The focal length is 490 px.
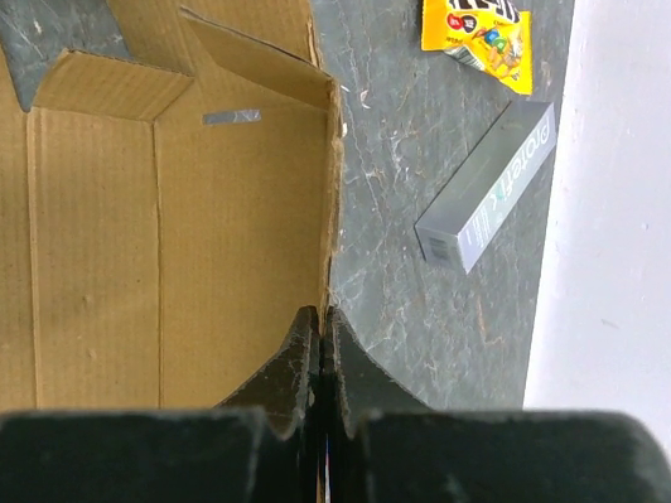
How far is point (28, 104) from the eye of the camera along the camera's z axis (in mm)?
171

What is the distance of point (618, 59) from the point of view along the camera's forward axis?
1.671 ft

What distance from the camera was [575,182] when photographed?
58.5 centimetres

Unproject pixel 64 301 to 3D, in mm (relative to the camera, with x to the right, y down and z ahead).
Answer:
(-105, 20, 188)

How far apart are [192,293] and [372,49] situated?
0.608 ft

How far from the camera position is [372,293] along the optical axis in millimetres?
361

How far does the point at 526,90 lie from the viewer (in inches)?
15.15

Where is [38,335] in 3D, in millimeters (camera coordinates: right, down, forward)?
(-113, 32, 184)

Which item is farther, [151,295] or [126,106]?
[151,295]

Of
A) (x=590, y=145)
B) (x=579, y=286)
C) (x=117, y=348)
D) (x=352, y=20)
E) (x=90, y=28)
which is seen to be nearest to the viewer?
(x=90, y=28)

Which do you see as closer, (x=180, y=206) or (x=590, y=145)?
(x=180, y=206)

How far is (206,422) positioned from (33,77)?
0.18 metres

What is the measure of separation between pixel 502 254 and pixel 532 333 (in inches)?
8.07

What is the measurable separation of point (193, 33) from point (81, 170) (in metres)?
0.07

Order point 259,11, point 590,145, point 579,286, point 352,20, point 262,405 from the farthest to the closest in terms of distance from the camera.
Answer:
1. point 579,286
2. point 590,145
3. point 352,20
4. point 259,11
5. point 262,405

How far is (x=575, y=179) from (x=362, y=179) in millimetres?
377

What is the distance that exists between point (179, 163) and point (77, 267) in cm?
5.7

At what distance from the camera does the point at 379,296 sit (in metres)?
0.37

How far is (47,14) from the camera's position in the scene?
0.558 ft

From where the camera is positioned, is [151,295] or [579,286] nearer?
[151,295]

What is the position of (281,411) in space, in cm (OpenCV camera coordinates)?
(-0.8, 2.5, 7.6)

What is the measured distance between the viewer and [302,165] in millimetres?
163

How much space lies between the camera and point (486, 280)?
0.50 meters
